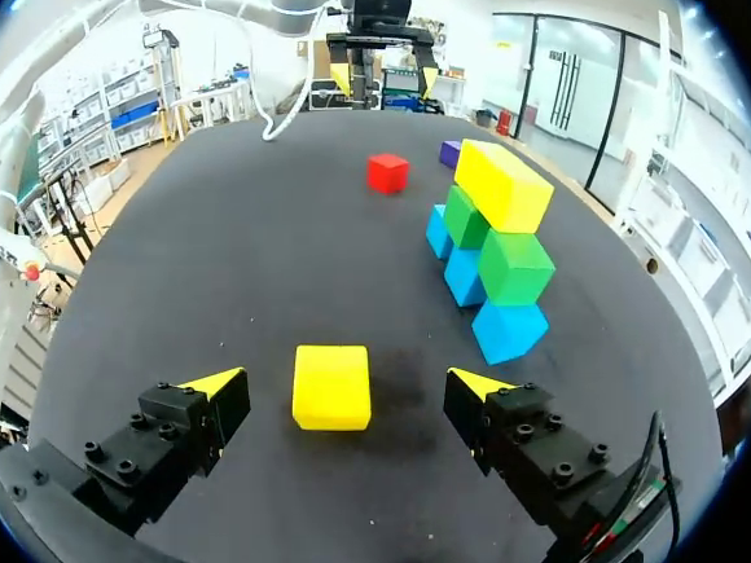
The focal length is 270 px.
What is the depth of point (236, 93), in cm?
171.0
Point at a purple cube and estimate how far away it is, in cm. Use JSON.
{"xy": [449, 149], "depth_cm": 31.7}
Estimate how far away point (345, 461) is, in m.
0.102
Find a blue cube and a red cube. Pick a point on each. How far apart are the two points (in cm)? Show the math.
Blue cube: at (508, 330), depth ≈ 12.2 cm
Red cube: at (387, 168), depth ≈ 24.5 cm
Offset across the image ≈ 13.8 cm
Depth offset = 24.5 - 12.2 = 12.3 cm
Straight-line distance = √(offset across the image² + depth offset²) = √(13.8² + 12.3²) = 18.5 cm
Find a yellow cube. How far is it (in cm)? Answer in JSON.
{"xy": [332, 401], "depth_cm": 9.4}
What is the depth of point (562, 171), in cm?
281.7
